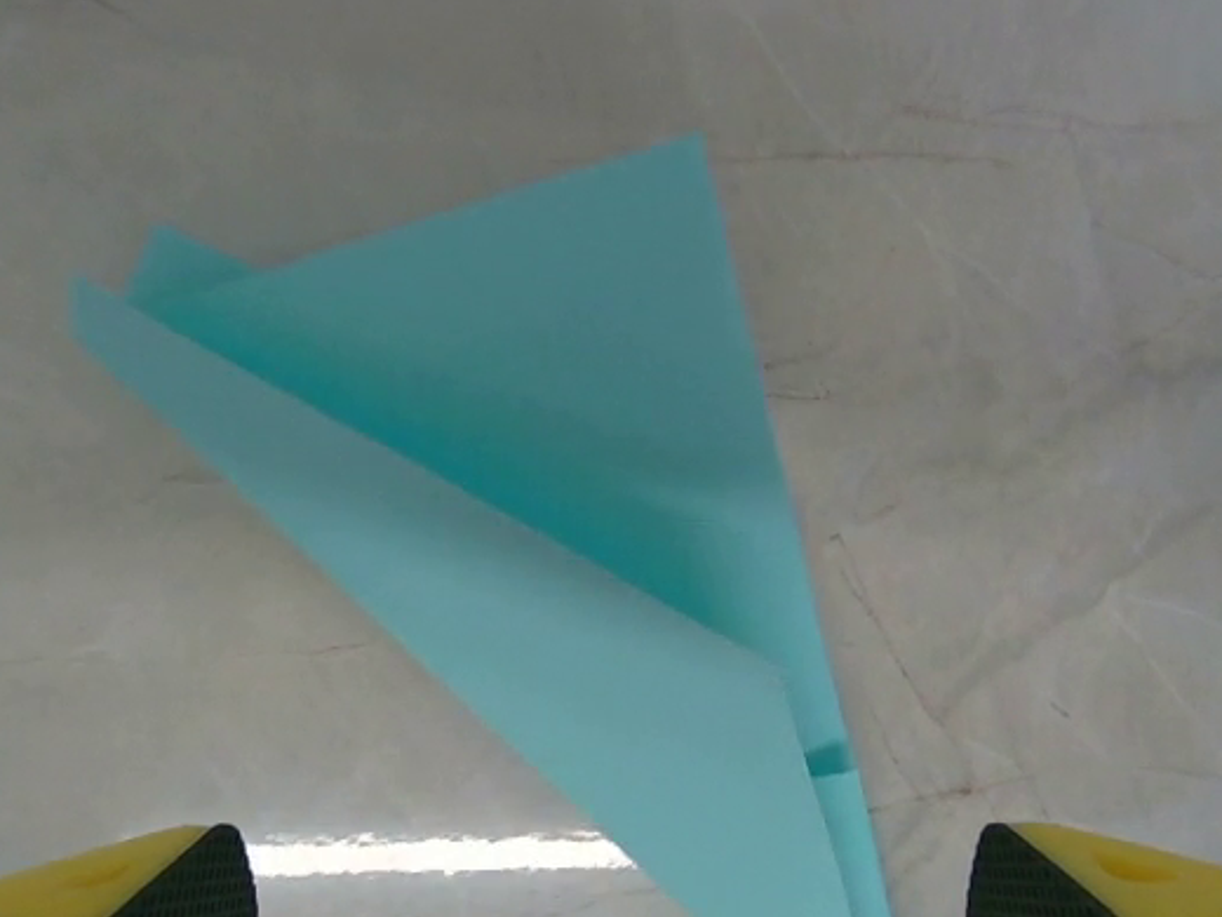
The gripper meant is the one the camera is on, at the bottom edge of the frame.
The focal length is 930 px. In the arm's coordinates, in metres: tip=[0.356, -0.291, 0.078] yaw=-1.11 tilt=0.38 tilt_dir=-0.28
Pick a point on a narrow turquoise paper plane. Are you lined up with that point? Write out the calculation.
Narrow turquoise paper plane: at (489, 405)
Going straight down, the gripper lands at: (508, 678)
Gap right in the picture: about -0.001 m
Gap up in the picture: about 0.044 m
Picture right, in the arm's axes = (cos(yaw), sin(yaw)) = (cos(-1.11), sin(-1.11)) = (0.445, -0.896)
Picture up, in the arm's axes = (-sin(yaw), cos(yaw)) = (0.896, 0.445)
Move = gap right * picture right + gap up * picture up = -0.001 * (0.445, -0.896) + 0.044 * (0.896, 0.445) = (0.039, 0.020) m
New position = tip + move = (0.356, -0.291) + (0.039, 0.020) = (0.395, -0.271) m
Distance to move = sqrt(0.039^2 + 0.020^2) = 0.044 m
Lined up (within 0.02 m)? 0.044 >= 0.02, so no
